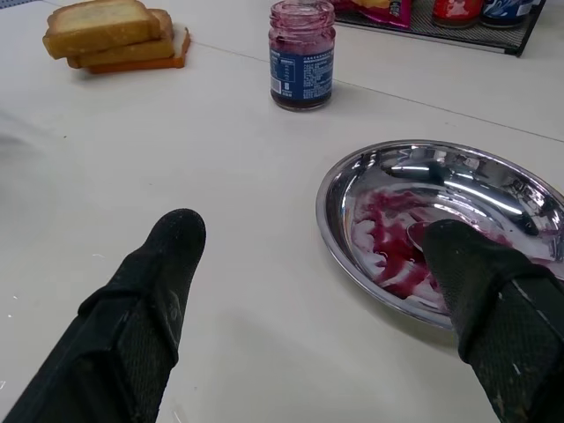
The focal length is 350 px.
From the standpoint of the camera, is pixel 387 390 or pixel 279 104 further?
pixel 279 104

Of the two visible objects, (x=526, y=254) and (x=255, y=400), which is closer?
(x=255, y=400)

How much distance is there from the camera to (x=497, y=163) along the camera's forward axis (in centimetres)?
22.1

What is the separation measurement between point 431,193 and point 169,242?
0.199 metres

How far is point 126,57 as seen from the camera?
384 mm

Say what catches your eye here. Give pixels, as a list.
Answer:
- small clear glass jar (302, 54)

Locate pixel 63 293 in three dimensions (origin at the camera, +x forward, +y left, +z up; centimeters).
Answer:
(18.8, 11.7, -4.5)

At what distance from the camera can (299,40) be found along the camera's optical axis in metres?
0.277

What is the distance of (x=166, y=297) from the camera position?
2.91 inches

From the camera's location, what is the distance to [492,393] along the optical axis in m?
0.071

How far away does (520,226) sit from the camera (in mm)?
198

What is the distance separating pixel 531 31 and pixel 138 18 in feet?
1.514

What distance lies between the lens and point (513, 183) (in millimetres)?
213

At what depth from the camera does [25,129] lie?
32.0cm

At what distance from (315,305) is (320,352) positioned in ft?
0.082

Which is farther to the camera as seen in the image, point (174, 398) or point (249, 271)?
point (249, 271)

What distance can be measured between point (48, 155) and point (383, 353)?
29.5cm

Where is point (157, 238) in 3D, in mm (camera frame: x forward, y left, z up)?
(85, 30, -7)
